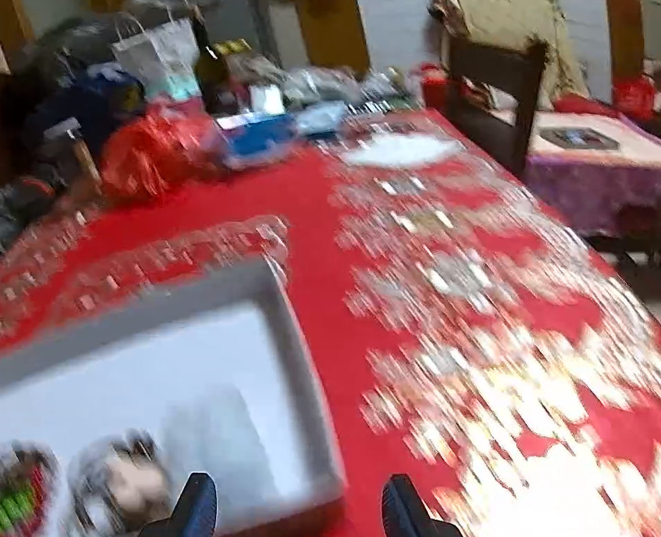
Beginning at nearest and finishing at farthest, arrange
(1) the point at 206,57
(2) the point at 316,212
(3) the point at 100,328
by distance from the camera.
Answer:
(3) the point at 100,328
(2) the point at 316,212
(1) the point at 206,57

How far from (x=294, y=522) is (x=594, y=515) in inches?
5.78

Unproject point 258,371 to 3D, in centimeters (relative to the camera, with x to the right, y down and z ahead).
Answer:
(-4.7, 6.7, 27.2)

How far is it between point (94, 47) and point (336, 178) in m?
1.073

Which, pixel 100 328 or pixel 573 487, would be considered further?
pixel 100 328

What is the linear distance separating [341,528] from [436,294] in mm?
190

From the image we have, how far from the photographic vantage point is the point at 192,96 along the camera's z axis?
920mm

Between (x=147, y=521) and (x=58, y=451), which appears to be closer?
(x=147, y=521)

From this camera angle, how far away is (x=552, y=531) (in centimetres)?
15.1

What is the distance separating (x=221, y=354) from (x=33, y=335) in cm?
25.8

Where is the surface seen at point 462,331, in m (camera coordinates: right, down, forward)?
(0.089, 0.039, 0.277)

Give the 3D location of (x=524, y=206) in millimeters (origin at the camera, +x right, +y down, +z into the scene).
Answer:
(206, -76, 426)

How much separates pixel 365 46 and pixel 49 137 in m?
2.239

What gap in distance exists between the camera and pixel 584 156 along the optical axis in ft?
4.830

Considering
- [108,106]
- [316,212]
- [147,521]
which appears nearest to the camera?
[147,521]

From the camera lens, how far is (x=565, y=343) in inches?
9.94

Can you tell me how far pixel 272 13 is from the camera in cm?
230.9

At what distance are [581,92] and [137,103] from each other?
9.249 ft

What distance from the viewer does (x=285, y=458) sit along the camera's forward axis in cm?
21.0

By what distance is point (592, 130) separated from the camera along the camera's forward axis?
5.819 feet

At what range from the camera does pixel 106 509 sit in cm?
19.0

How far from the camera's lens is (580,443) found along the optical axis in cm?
18.8

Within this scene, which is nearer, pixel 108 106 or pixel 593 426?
pixel 593 426
